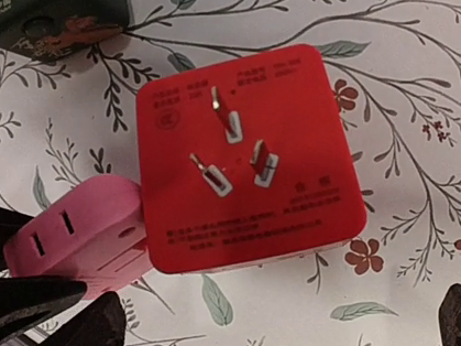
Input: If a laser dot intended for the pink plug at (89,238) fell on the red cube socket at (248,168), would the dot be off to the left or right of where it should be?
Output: Right
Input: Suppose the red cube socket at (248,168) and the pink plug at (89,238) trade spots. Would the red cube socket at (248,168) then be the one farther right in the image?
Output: No
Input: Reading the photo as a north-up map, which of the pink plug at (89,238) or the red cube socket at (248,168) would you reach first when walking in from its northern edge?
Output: The red cube socket
